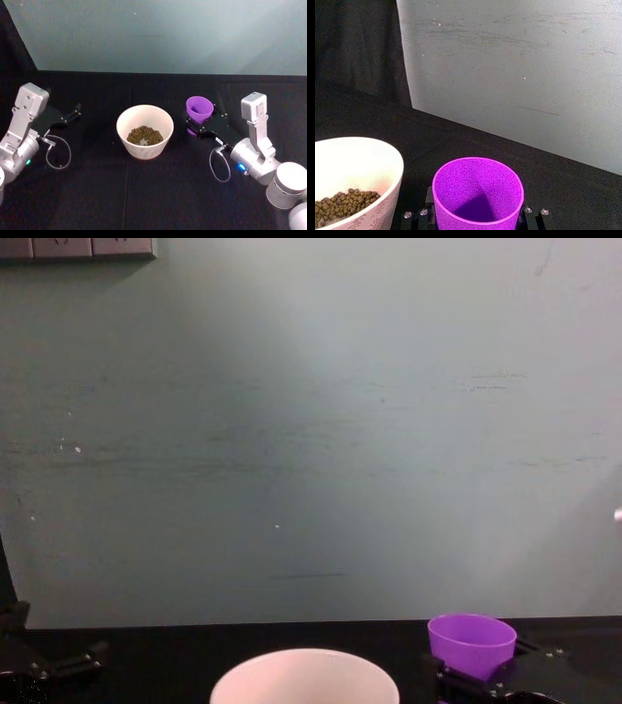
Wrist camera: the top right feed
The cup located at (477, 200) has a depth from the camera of 16.4 cm.
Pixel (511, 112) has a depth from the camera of 74.4 cm.
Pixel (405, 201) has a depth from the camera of 28.1 cm.
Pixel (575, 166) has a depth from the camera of 35.0 cm.
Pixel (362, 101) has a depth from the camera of 58.9 cm.
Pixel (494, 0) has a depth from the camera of 65.8 cm.
